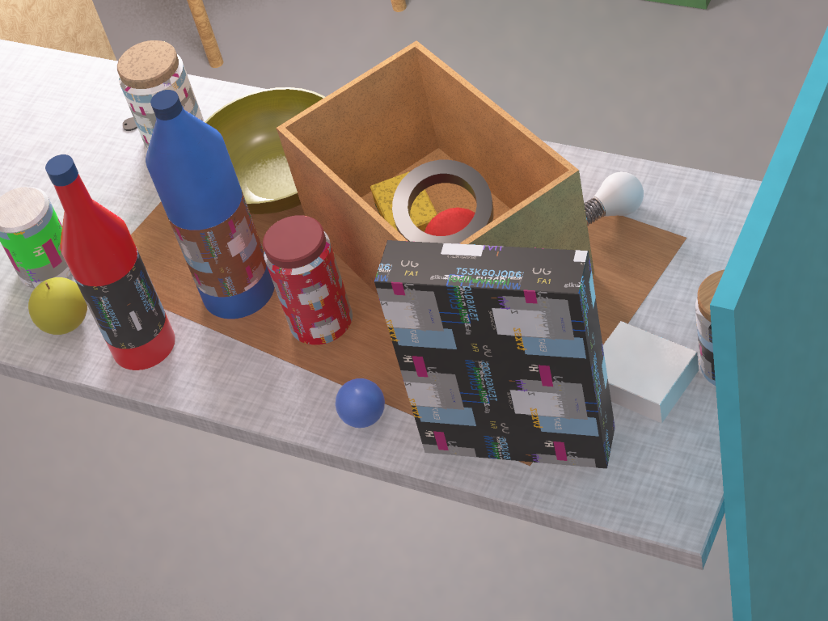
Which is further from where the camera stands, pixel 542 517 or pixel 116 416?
pixel 116 416

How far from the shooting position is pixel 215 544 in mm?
2705

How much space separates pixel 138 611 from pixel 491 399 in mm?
1089

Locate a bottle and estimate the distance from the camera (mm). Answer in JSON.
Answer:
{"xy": [207, 210], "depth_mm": 1896}

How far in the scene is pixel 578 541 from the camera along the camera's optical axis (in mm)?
2593

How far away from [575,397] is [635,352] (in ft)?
0.526

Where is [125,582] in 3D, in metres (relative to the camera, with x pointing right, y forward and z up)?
(-0.446, 2.689, -0.421)

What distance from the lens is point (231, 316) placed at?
2.029 m

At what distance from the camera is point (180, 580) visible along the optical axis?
2.673 metres

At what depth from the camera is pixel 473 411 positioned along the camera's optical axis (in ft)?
5.837

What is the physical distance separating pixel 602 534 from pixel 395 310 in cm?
32.3

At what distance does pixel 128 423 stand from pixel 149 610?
37.0 centimetres

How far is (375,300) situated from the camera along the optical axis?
2.012m

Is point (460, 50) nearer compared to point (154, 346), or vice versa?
point (154, 346)

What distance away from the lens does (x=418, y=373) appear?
5.737ft

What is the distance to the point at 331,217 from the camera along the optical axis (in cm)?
199.4

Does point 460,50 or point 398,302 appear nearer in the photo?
point 398,302

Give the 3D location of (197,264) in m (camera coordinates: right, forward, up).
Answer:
(-0.245, 1.966, 0.053)
